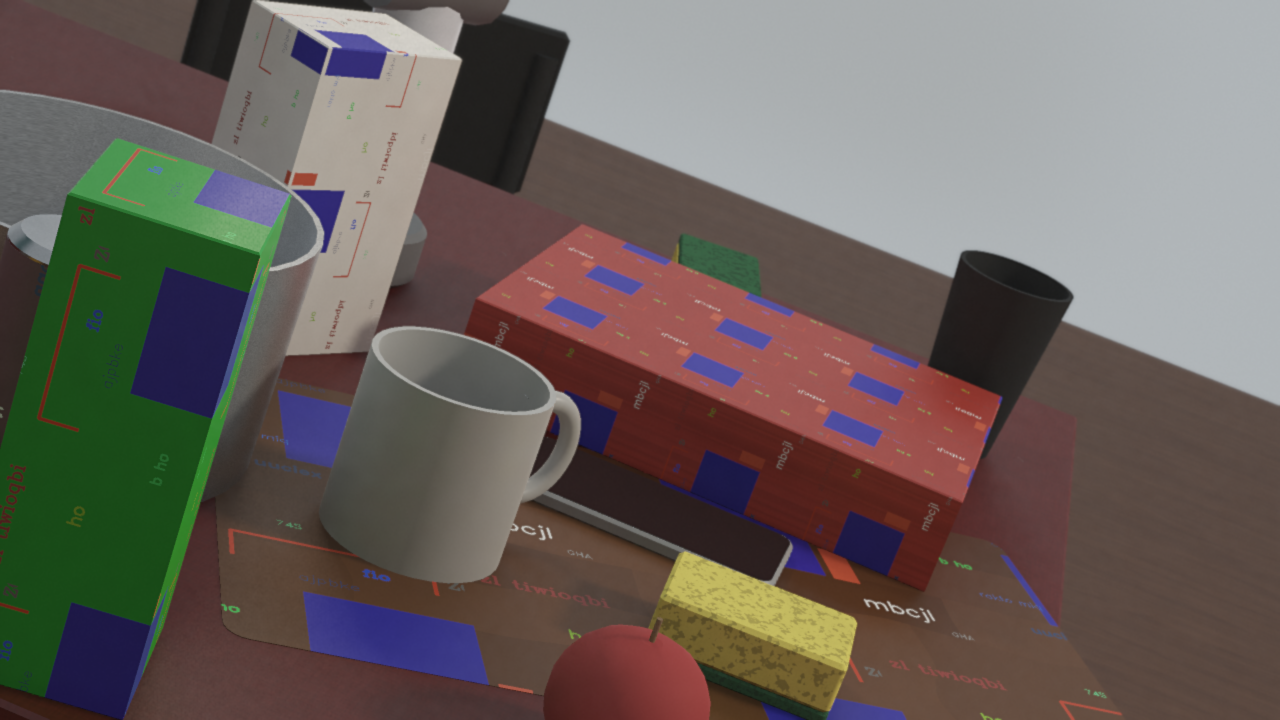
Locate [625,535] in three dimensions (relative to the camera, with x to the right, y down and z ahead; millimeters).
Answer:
(-7, 86, 1107)

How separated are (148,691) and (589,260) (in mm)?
540

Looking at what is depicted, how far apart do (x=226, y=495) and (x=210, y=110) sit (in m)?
0.590

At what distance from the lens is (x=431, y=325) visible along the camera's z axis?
1298 mm

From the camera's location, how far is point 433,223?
147.5cm

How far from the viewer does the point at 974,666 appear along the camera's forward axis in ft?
3.643

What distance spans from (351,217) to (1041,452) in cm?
52.0

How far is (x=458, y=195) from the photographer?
155.1 centimetres

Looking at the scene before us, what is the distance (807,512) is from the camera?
1181mm

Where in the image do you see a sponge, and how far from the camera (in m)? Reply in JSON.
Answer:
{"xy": [756, 636], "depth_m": 0.989}

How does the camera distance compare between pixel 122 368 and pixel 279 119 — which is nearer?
pixel 122 368

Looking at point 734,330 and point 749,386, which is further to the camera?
point 734,330

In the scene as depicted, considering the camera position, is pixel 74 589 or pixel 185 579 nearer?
pixel 74 589

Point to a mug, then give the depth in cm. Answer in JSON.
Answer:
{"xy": [441, 454], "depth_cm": 97.6}

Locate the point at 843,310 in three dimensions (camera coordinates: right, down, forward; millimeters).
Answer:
(457, -111, 5053)

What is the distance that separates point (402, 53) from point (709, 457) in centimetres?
26.4

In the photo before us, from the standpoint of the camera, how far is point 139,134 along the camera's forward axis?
108.7cm

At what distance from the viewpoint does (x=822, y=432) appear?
1.183m

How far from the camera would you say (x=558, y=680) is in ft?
2.863
